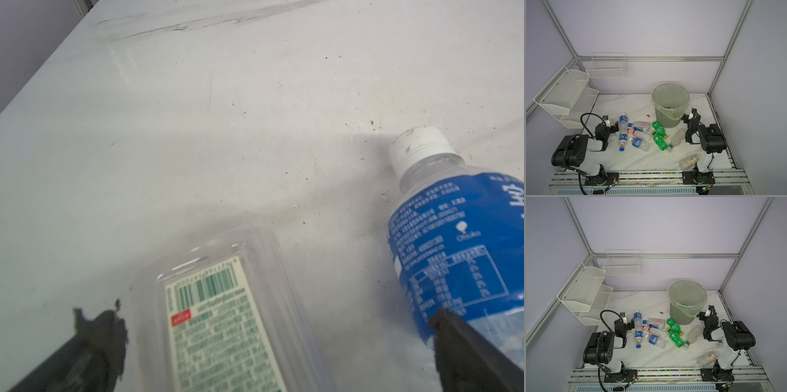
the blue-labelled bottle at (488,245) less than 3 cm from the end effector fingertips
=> nope
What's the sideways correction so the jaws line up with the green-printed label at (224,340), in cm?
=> 1.7 cm to the left
